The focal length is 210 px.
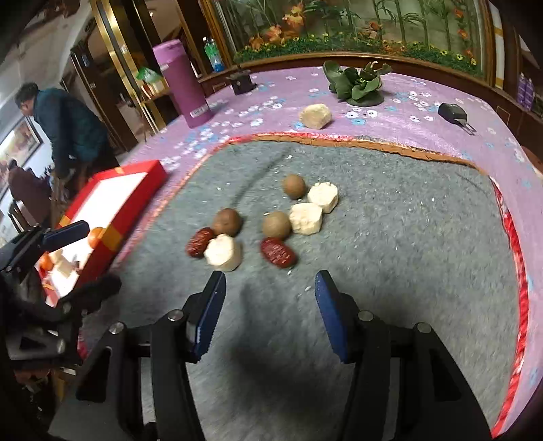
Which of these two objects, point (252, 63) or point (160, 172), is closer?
point (160, 172)

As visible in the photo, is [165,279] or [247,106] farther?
[247,106]

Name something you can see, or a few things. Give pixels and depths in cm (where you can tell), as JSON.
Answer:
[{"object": "grey mat", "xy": [390, 237], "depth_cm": 14.8}, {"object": "blue jacket", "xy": [68, 129]}, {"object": "flowered purple cloth", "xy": [271, 98], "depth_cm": 41.6}, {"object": "lone pale chunk", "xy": [315, 115], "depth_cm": 26.3}]

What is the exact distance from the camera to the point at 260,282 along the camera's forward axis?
0.500 ft

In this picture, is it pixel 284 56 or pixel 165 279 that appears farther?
pixel 284 56

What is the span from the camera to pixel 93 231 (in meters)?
0.204

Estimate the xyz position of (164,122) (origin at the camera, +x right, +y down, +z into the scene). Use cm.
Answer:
(-112.1, -109.3, 186.4)

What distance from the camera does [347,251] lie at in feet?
0.495

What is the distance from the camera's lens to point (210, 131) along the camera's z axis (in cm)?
37.6

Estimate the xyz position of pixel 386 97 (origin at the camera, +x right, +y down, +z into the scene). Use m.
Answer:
(0.239, -0.256, 0.317)

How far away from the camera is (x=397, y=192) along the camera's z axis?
17.1cm

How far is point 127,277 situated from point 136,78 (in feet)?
7.190

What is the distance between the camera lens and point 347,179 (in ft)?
0.641

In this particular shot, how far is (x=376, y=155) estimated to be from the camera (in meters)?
0.204

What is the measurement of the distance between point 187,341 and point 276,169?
7.93 inches

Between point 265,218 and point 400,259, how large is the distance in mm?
111

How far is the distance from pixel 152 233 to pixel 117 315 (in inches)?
4.07

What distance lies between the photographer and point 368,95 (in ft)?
0.979
